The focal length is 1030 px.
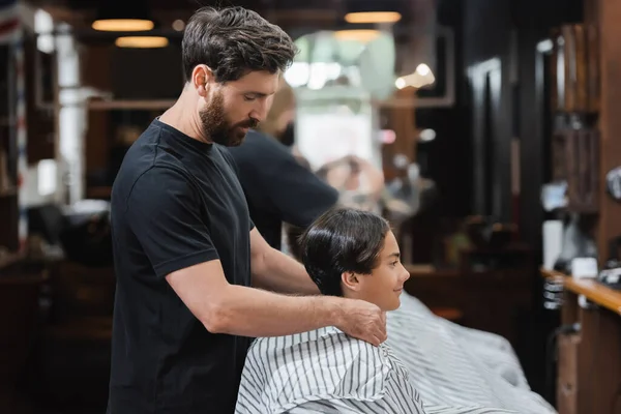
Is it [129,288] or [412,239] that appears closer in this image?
[129,288]

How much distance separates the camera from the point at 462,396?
2.39 m

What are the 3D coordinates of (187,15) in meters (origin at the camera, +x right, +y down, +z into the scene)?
(-0.57, -0.90, 4.84)

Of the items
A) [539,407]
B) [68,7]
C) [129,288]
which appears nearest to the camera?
[129,288]

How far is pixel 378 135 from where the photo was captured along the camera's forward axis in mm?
4895

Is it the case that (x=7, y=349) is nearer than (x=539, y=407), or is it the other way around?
(x=539, y=407)

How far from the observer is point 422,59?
4906 mm

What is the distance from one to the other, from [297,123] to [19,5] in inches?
55.3

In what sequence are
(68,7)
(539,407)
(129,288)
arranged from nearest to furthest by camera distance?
(129,288), (539,407), (68,7)

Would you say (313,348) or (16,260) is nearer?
(313,348)

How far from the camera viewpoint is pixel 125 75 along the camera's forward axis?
484cm

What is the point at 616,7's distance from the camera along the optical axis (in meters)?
4.26

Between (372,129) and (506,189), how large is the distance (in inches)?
28.8

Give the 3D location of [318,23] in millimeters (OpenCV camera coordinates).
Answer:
(37, -869, 4883)

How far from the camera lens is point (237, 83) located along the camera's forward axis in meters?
1.86

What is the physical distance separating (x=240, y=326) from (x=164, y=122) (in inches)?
16.6

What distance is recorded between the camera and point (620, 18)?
4.25 meters

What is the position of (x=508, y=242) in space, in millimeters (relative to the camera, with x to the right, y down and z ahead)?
(970, 175, 5051)

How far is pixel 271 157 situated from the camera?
273cm

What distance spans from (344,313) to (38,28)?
3392 millimetres

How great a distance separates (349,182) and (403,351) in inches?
83.2

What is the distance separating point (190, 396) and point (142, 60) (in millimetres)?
3151

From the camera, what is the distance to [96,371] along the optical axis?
16.4 feet
